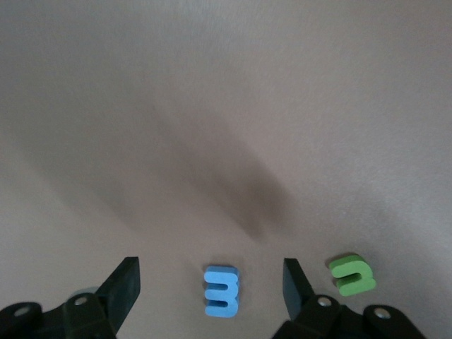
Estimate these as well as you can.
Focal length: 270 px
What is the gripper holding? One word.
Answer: Nothing
For a 5 cm opening, is the blue foam e-like letter at (222, 290) narrow enough? Write 1 for yes and 0 for no.
Answer: 1
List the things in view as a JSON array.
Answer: ["blue letter-like piece", "green letter-like piece", "black gripper fingers", "plain greyish surface"]
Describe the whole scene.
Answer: Two black gripper fingers reach in from the bottom of the view over a plain greyish surface with a soft dark shadow on it. A blue piece shaped like an E or a 3 lies between the fingers. A green piece shaped like an S or a 5 lies near the right finger.
